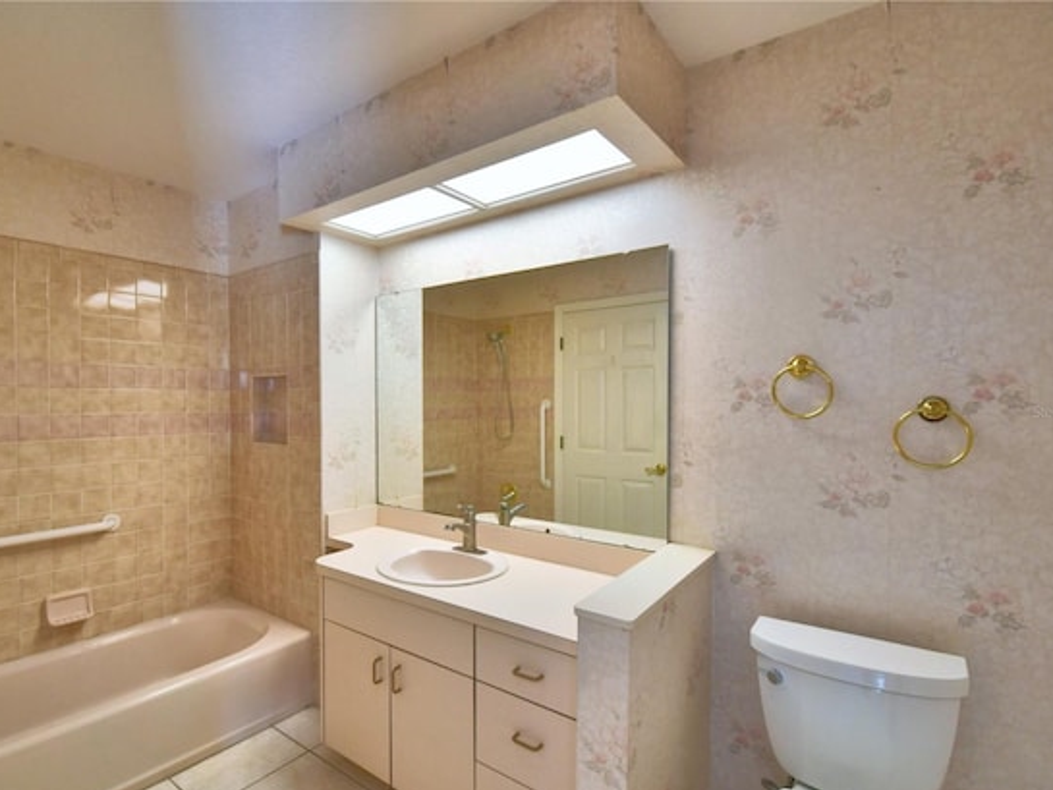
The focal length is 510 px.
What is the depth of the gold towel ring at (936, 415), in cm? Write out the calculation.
Edges: (891, 432), (974, 432)
Physical size ≈ 20.4 cm
Apparent size = 974 − 891 = 83 px
Distance from the camera = focal length × physical size / apparent size = 510 × 20.4 / 83 = 125.3 cm
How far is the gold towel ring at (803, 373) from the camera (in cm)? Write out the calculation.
Edges: (781, 367), (825, 413)
Physical size ≈ 17.5 cm
Apparent size = √((825 − 781)² + (413 − 367)²) = 64 px
Distance from the camera = focal length × physical size / apparent size = 510 × 17.5 / 64 = 139.5 cm
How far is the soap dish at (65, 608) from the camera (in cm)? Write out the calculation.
Edges: (44, 614), (92, 602)
Physical size ≈ 21.3 cm
Apparent size = √((92 − 44)² + (614 − 602)²) = 49 px
Distance from the camera = focal length × physical size / apparent size = 510 × 21.3 / 49 = 221.7 cm
